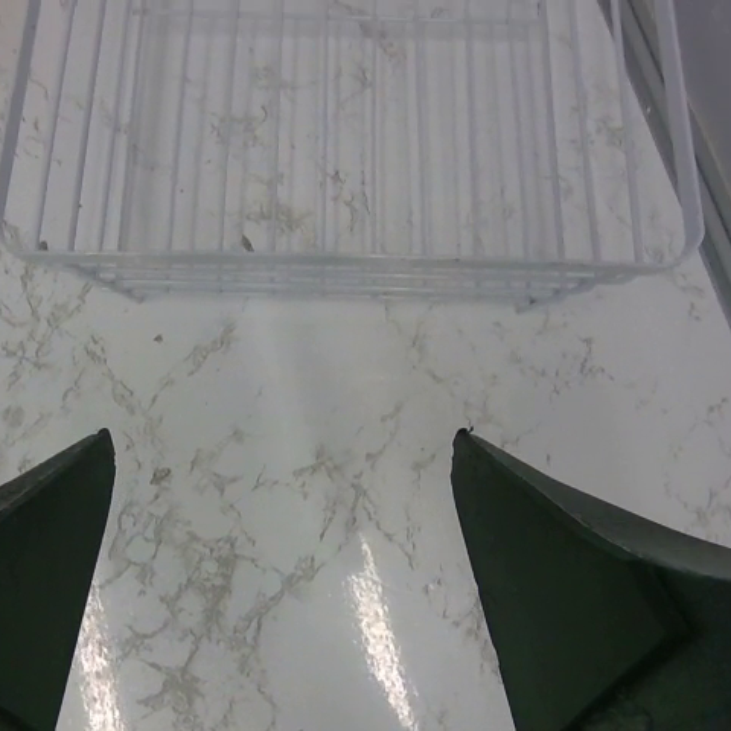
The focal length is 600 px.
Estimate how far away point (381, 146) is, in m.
0.39
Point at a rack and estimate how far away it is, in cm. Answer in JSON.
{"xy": [398, 148], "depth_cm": 38.9}
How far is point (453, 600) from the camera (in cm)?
32.6
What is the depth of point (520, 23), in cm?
41.1
